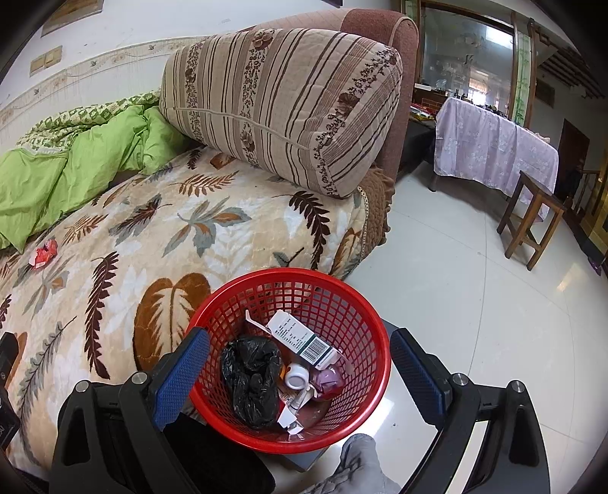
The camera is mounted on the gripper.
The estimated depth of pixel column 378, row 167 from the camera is 60.4 centimeters.
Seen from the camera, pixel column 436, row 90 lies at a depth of 186.7 centimeters.
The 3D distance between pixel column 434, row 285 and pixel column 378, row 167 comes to 55.8 centimeters.
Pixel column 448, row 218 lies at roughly 124.3 centimeters from the camera.
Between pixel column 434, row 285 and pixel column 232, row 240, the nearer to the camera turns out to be pixel column 232, row 240.
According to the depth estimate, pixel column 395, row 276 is 89.4 centimeters from the camera.
